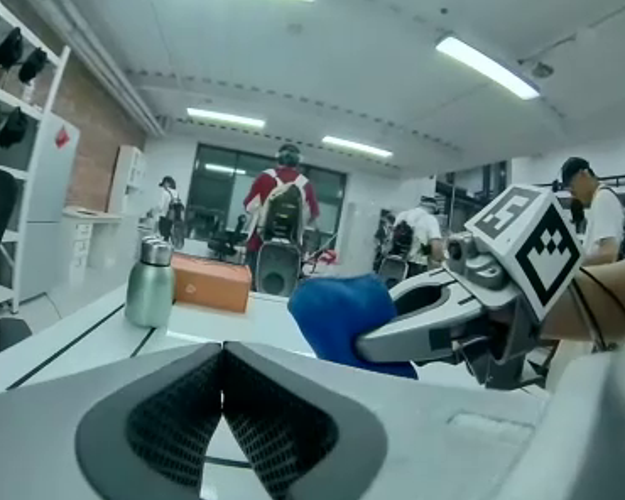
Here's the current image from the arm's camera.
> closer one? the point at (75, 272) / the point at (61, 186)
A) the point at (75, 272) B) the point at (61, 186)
B) the point at (61, 186)
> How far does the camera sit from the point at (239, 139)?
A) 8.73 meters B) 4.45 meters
B) 4.45 meters
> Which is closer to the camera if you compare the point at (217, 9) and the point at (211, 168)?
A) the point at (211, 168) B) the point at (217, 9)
B) the point at (217, 9)
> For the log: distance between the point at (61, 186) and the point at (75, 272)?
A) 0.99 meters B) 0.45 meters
A) 0.99 meters
